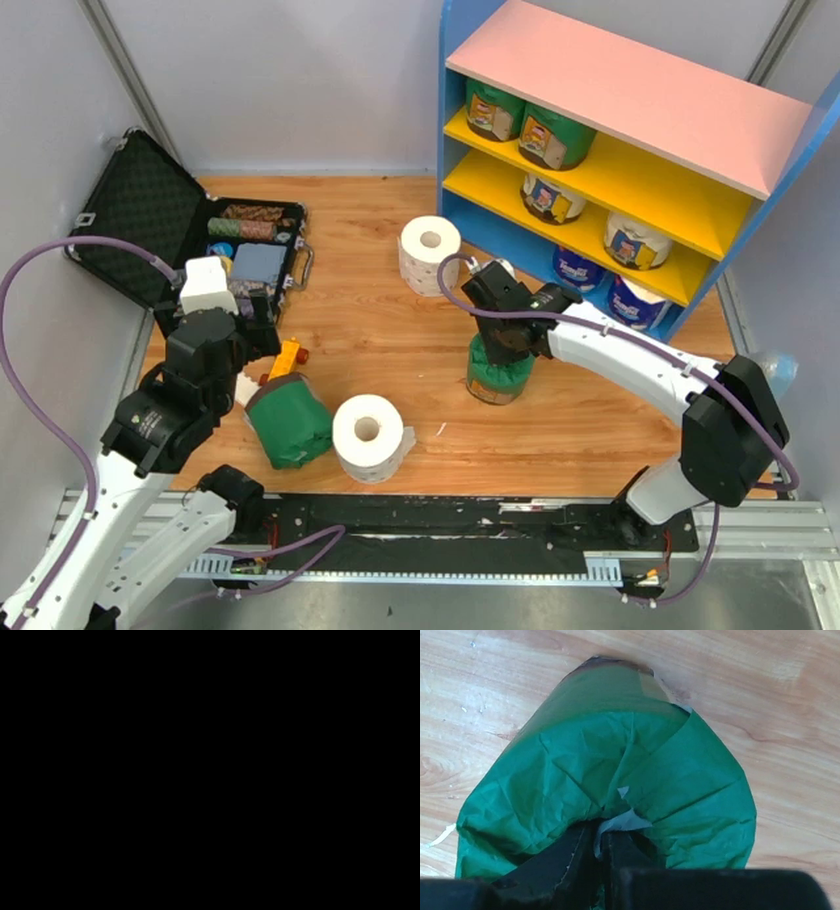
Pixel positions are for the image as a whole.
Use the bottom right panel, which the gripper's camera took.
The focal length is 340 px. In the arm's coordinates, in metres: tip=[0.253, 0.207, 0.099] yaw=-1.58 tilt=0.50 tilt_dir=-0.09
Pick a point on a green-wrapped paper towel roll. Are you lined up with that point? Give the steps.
Green-wrapped paper towel roll: pixel (612, 759)
Where the gripper would land: (598, 760)
Error right in the picture ≈ 0.006 m
Error up in the picture ≈ 0.039 m
Picture right, in the arm's axes = (cos(yaw), sin(yaw)) = (cos(-1.58), sin(-1.58)) = (-0.009, -1.000)
Picture up, in the arm's axes = (-sin(yaw), cos(yaw)) = (1.000, -0.009)
Move = error right * picture right + error up * picture up = 0.006 * (-0.009, -1.000) + 0.039 * (1.000, -0.009) = (0.039, -0.006) m
Target = tip + move = (0.253, 0.207) + (0.039, -0.006) = (0.292, 0.201) m
Length of the move = sqrt(0.039^2 + (-0.006)^2) = 0.039 m
Lined up (within 0.02 m)? 0.039 >= 0.02, so no
